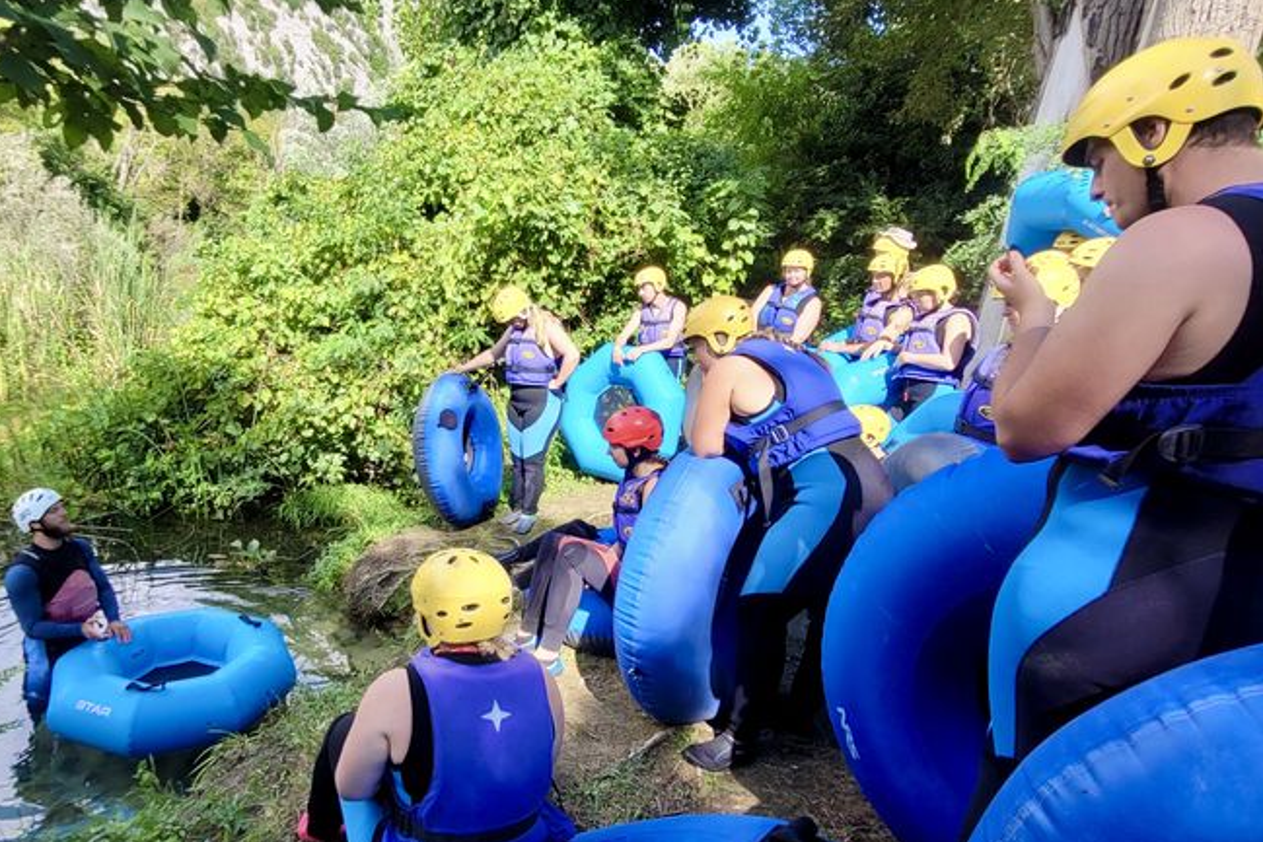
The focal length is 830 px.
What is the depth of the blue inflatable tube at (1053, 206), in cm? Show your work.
Opposite edges: (1002, 230), (1118, 230)
Real size ≈ 37.1 cm
Size in pixels = 1118 − 1002 = 116 px
Distance from the camera = focal length × real size ÷ size in pixels = 830 × 37.1 ÷ 116 = 265.5 cm
